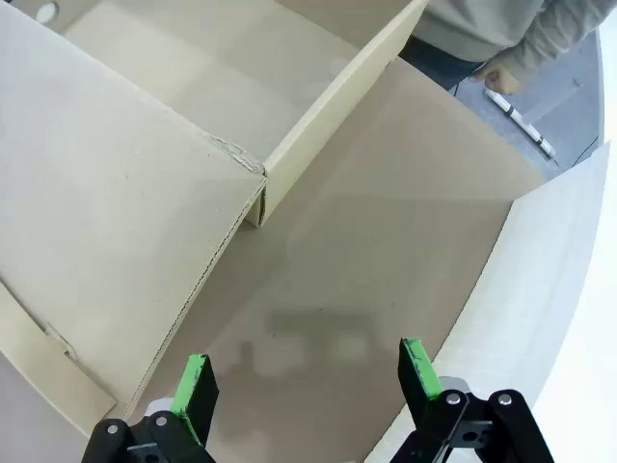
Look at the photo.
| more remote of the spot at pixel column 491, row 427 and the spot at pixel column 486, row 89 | the spot at pixel column 486, row 89 |
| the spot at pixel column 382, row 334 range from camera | 24.5 centimetres |
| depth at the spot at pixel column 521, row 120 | 101.3 centimetres |
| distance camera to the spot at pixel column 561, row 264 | 15.0 centimetres |
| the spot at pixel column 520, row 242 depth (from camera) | 21.5 centimetres |
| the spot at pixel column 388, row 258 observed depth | 25.4 centimetres |
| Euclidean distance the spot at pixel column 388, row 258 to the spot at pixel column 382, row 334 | 5.6 centimetres |
